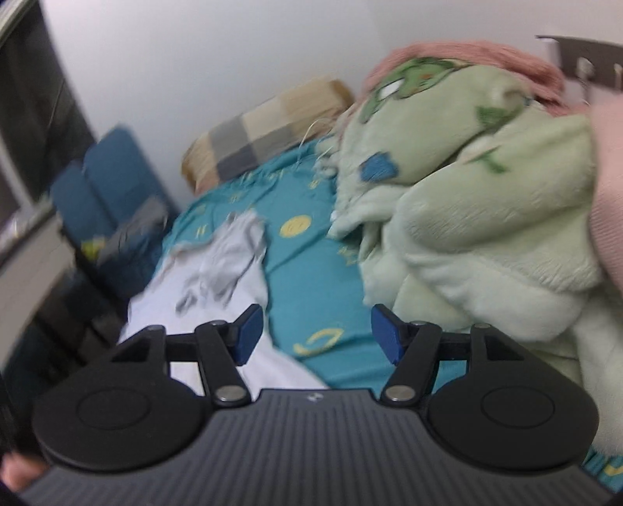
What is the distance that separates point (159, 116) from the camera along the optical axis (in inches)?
48.13

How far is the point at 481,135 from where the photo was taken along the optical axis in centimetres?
26.8

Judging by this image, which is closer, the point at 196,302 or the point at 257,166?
the point at 196,302

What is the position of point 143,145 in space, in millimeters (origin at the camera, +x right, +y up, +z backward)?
(-923, 522, -1285)

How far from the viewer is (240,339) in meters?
0.10

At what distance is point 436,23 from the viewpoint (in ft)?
2.23

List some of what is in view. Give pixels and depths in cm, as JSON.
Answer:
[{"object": "teal bedsheet", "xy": [311, 272], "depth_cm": 48.7}, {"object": "thick fluffy green blanket", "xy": [467, 233], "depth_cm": 19.2}]

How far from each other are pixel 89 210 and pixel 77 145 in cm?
44.3

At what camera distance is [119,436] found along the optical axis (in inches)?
1.40

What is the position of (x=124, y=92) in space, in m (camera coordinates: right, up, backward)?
(-1.005, 0.790, -1.111)

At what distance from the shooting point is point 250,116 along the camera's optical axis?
3.660 feet

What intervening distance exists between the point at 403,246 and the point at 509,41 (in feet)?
2.13

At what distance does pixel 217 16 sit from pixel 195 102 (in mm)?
465

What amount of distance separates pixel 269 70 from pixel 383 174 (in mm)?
1172

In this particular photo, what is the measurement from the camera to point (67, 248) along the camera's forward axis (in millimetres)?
743

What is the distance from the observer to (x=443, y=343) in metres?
0.08

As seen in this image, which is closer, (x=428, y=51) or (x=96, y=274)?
(x=428, y=51)

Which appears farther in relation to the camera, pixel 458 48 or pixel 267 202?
pixel 267 202
